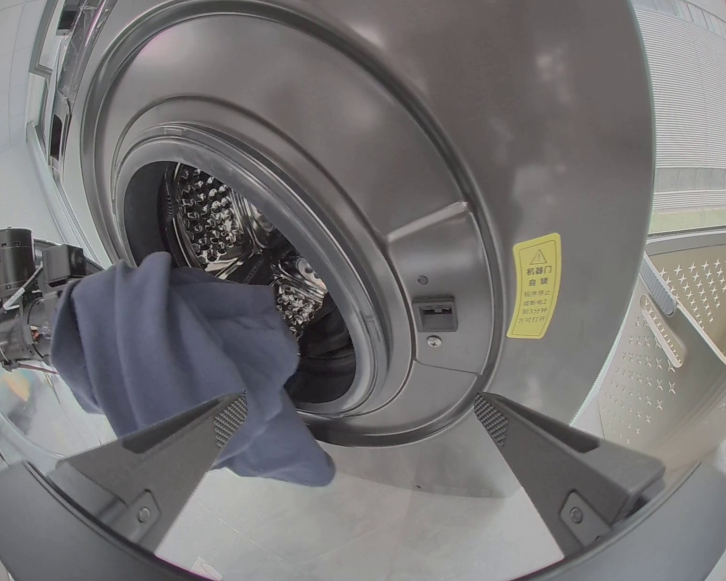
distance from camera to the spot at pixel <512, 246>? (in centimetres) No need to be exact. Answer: 9 cm
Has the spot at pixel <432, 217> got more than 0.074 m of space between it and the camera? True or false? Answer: true
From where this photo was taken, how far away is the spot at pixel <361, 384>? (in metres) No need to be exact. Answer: 0.19 m
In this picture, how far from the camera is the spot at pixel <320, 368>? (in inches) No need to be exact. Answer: 13 in
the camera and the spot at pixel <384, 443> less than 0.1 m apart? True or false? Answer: false
